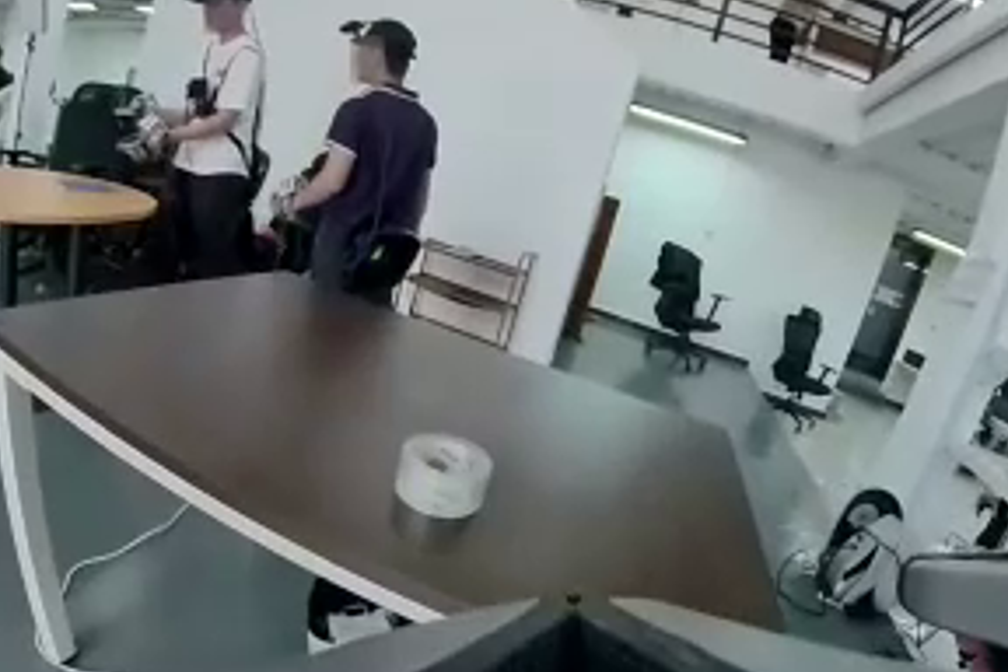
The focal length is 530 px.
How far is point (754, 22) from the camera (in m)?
4.31
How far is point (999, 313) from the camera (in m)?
1.90
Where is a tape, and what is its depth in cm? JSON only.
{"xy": [442, 474], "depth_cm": 58.9}
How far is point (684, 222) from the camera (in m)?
5.64
